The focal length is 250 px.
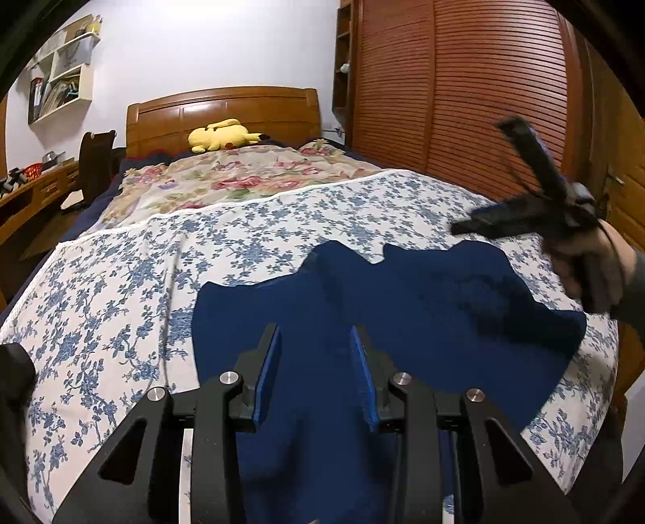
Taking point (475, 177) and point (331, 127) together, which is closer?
point (475, 177)

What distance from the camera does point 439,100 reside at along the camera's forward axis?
76.1cm

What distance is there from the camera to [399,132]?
1.045 metres

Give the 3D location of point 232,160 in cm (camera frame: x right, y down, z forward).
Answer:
(-42.2, -56.3, 112.3)

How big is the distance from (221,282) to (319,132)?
5.490 feet

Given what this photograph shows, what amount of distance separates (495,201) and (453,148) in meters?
0.279

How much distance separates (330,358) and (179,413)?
15.7cm

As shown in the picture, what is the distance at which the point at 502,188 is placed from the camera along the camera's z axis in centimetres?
64.9

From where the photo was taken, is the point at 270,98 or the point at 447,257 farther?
the point at 270,98

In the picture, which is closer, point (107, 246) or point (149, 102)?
point (107, 246)

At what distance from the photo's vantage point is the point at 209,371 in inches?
7.49

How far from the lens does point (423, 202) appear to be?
0.604 meters

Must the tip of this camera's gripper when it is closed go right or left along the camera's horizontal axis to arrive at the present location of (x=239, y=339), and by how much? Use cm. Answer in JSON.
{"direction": "left", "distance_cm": 7.3}

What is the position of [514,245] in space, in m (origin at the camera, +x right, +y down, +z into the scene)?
(0.458, -0.059, 0.439)

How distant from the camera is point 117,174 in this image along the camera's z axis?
3.118 feet

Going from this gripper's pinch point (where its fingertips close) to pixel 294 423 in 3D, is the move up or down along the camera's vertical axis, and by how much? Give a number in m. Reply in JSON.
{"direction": "down", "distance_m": 0.076}

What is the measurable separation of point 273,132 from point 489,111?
4.355 feet

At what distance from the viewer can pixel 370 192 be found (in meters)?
0.671

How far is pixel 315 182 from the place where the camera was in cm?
76.5

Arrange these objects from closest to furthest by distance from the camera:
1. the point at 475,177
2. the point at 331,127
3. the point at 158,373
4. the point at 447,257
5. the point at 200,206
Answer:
the point at 158,373 → the point at 447,257 → the point at 200,206 → the point at 475,177 → the point at 331,127

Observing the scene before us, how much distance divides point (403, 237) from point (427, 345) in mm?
302

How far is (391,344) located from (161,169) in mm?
1328

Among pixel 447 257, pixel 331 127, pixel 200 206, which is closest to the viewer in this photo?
pixel 447 257

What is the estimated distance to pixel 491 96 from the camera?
544mm

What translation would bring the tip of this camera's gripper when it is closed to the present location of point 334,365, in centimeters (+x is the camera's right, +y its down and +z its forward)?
(1.6, 4.5, 7.0)

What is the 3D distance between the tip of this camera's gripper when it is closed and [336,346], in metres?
0.095

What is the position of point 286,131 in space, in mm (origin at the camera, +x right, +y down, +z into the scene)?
(-205, -966, 1515)
